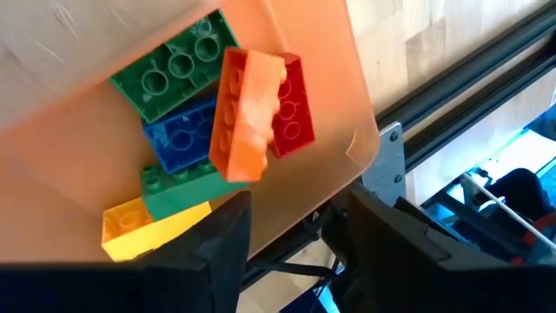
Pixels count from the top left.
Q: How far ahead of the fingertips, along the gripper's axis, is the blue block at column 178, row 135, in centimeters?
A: Approx. 5.8 centimeters.
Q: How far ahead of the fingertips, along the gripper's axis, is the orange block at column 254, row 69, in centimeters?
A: Approx. 3.9 centimeters.
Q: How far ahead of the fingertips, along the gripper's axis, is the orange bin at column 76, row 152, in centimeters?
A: Approx. 5.5 centimeters.
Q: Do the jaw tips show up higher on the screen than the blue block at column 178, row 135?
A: No.
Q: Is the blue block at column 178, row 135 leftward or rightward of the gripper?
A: Pretty sure it's left.
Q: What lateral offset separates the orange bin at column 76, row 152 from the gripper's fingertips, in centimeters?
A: 12.7 centimeters left or so.
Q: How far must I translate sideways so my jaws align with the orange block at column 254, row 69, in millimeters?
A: It comes to 21 millimeters left.
